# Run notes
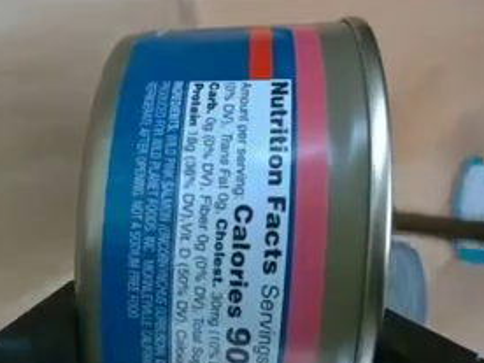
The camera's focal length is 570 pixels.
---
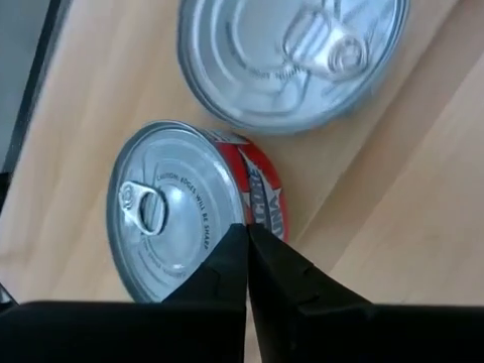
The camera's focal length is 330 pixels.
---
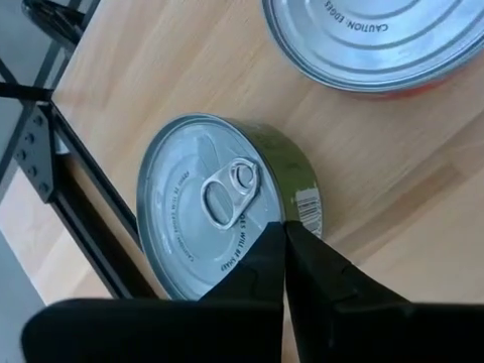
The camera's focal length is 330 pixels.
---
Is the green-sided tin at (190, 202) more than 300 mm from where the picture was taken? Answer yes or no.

no

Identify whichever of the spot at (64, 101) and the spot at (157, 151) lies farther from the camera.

the spot at (64, 101)

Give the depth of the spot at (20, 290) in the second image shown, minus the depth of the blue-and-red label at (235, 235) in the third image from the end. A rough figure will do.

160 mm

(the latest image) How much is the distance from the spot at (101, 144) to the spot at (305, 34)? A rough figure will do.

156 mm

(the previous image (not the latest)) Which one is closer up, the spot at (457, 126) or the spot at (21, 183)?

the spot at (457, 126)

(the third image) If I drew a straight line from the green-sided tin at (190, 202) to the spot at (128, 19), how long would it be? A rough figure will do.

121 mm

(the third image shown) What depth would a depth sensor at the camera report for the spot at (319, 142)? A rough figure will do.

146 mm

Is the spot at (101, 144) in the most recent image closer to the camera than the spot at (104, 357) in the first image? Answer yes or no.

no

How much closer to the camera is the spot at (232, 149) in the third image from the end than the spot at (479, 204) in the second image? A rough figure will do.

86 mm

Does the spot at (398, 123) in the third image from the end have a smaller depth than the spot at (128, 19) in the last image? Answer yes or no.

no

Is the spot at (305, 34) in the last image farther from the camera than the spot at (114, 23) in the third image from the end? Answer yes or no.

no

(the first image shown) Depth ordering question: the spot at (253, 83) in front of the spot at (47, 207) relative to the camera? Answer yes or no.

yes

